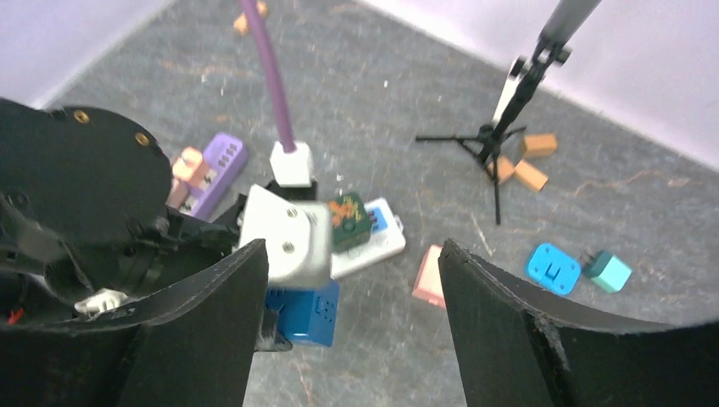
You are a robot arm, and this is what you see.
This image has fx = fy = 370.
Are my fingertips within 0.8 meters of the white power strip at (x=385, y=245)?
yes
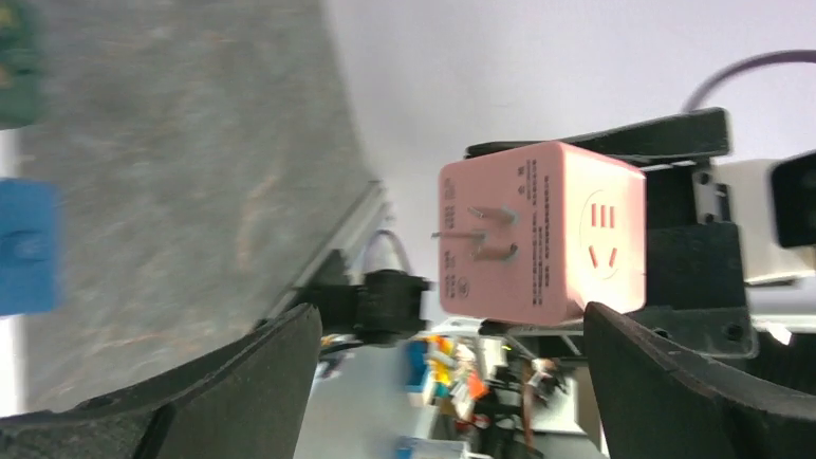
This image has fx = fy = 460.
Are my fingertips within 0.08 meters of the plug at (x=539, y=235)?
yes
